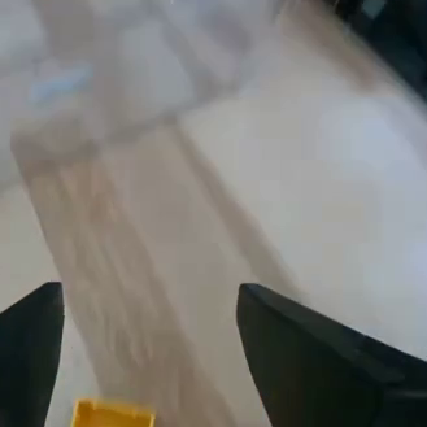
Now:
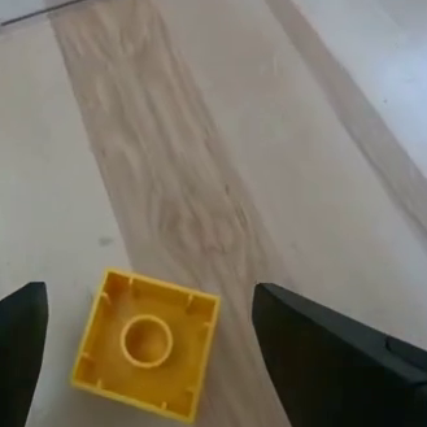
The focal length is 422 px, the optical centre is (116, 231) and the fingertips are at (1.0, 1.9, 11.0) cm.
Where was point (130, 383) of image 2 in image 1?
out of view
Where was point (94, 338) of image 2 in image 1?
out of view
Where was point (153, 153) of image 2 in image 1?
[108, 291]
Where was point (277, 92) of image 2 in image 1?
[197, 235]
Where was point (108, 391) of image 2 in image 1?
out of view
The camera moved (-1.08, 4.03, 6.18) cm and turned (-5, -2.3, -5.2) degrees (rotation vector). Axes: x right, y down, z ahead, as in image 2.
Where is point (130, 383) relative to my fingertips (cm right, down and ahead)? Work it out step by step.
In image 1: out of view, so can't triangulate
Estimated depth: about 12.1 cm
Right of the camera = (x - centre x) * depth / focal length = (130 - 116) * 12.1 / 422 = 0.4 cm
Down from the camera = (y - centre y) * depth / focal length = (383 - 231) * 12.1 / 422 = 4.4 cm
Offset = (right, down, depth) - fingertips = (0.4, 4.4, 12.1) - (1.0, 1.9, 11.0) = (-0.6, 2.5, 1.1) cm
Is that point where the fingertips would close? no
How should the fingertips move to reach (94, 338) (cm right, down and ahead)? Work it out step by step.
In image 1: out of view, so can't triangulate
Estimated depth: about 12.3 cm
Right of the camera = (x - centre x) * depth / focal length = (94 - 116) * 12.3 / 422 = -0.6 cm
Down from the camera = (y - centre y) * depth / focal length = (338 - 231) * 12.3 / 422 = 3.1 cm
Offset = (right, down, depth) - fingertips = (-0.6, 3.1, 12.3) - (1.0, 1.9, 11.0) = (-1.6, 1.2, 1.3) cm
Is that point where the fingertips would close? maybe
